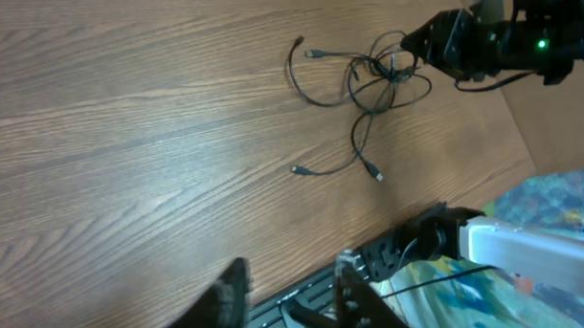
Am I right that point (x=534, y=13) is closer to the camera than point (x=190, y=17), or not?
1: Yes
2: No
1: Yes
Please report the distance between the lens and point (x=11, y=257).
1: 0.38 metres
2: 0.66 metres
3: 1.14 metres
1: 0.38 metres
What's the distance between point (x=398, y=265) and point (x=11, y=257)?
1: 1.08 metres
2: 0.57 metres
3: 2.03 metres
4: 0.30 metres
2: 0.57 metres
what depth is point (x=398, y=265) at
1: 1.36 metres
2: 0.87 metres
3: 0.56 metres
3: 0.56 metres
